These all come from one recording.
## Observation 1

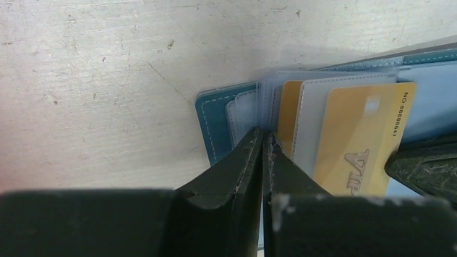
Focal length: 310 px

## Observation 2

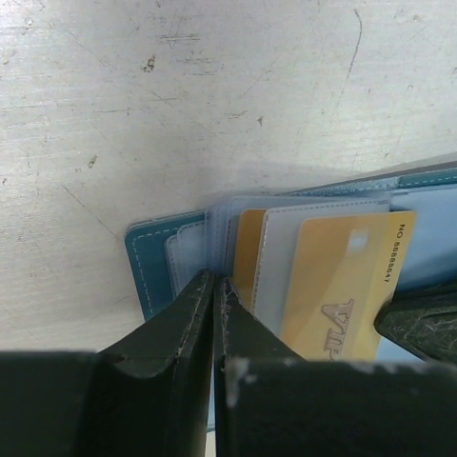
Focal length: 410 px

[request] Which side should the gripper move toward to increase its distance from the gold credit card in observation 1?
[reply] left
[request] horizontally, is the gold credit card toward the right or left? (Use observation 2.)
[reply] right
